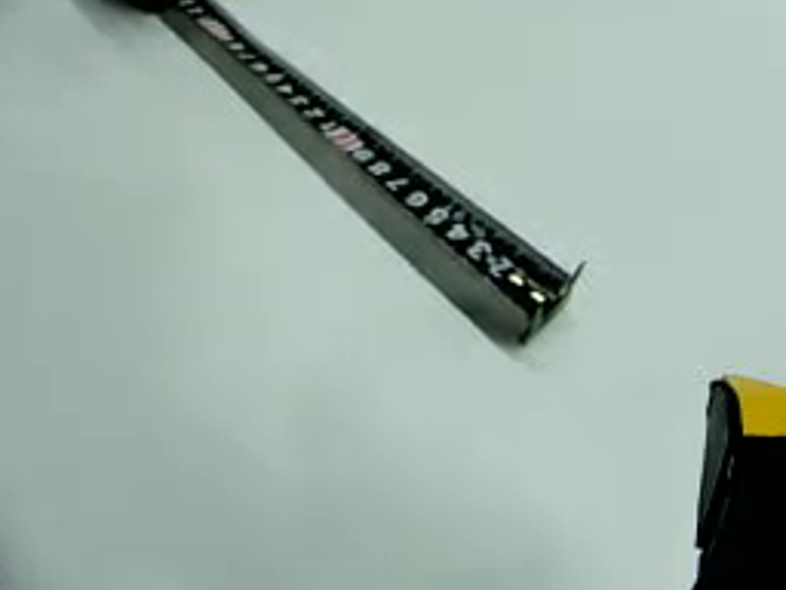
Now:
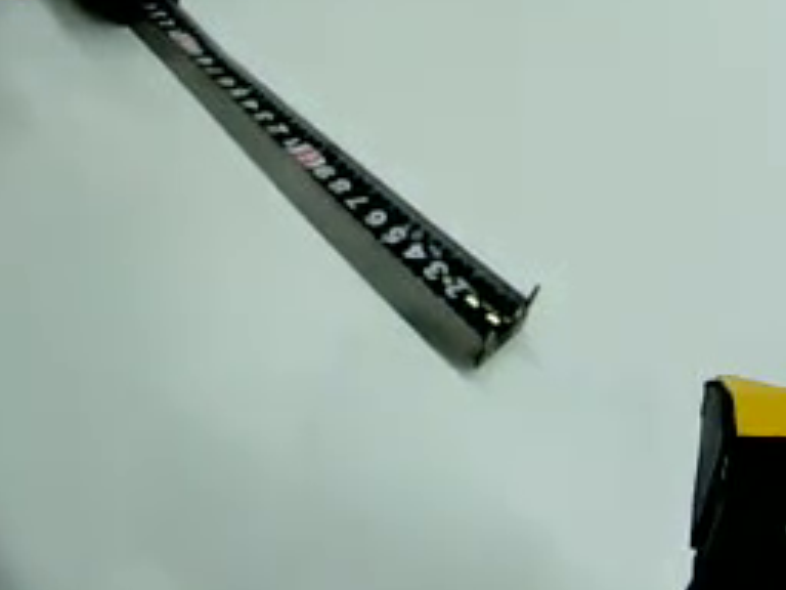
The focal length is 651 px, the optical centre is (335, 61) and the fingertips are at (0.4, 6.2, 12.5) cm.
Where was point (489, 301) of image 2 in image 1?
[534, 279]
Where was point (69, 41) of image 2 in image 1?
[94, 30]
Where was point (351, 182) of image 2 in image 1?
[390, 165]
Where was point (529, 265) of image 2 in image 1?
[573, 242]
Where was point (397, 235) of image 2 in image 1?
[439, 215]
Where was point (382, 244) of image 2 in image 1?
[425, 225]
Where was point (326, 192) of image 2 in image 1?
[367, 174]
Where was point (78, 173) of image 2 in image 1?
[108, 161]
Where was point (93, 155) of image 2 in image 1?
[123, 142]
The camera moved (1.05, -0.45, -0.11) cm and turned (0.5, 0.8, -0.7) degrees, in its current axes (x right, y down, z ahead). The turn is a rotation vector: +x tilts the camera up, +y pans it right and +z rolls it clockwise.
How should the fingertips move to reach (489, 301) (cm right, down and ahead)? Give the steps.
In image 1: (534, 279)
Lens distortion: too large to triangulate
Depth by eye ≈ 19.3 cm
Right of the camera ≈ 4.9 cm
Down from the camera ≈ 7.6 cm
Offset = (right, down, depth) − fingertips = (4.9, 7.6, 19.3) − (0.4, 6.2, 12.5) = (4.5, 1.4, 6.8) cm
Between the fingers? no
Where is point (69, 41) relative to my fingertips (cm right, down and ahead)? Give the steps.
In image 1: (94, 30)
Lens distortion: too large to triangulate
Depth by eye ≈ 32.2 cm
Right of the camera ≈ -14.0 cm
Down from the camera ≈ -1.1 cm
Offset = (right, down, depth) − fingertips = (-14.0, -1.1, 32.2) − (0.4, 6.2, 12.5) = (-14.4, -7.3, 19.7) cm
Between the fingers? no
